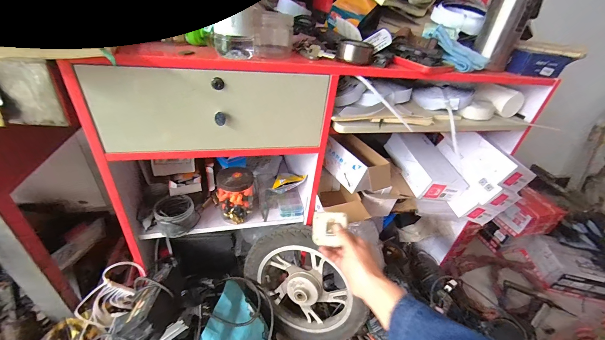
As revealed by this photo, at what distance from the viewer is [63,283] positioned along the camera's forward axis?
655 millimetres

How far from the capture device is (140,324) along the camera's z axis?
517 mm

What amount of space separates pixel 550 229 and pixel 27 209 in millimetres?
2060

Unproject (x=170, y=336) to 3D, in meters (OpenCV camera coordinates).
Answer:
(-0.288, 0.366, 0.571)

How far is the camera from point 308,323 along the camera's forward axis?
29.15 inches

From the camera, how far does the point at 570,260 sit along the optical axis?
1.078 m

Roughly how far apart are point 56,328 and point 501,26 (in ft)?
3.949

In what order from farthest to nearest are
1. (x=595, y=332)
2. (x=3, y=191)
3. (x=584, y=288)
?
(x=584, y=288), (x=595, y=332), (x=3, y=191)

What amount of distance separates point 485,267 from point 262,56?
4.182ft

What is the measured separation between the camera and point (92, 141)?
1.440ft

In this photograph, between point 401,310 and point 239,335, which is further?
point 239,335

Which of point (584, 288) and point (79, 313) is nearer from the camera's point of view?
point (79, 313)

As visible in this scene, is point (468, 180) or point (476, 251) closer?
point (468, 180)

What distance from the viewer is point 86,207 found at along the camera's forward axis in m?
1.052

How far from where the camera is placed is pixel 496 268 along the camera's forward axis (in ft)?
3.772

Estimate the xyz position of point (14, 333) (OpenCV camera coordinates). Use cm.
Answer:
(-68.6, 39.1, 62.2)

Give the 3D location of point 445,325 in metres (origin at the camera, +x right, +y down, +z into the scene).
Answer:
(0.184, 0.201, 0.335)

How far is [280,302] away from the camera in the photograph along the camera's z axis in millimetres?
759

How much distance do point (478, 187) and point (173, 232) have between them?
30.74 inches

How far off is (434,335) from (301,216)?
410 millimetres

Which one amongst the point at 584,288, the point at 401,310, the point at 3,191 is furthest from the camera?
the point at 584,288

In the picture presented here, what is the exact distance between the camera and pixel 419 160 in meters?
0.726

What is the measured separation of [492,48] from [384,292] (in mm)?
582
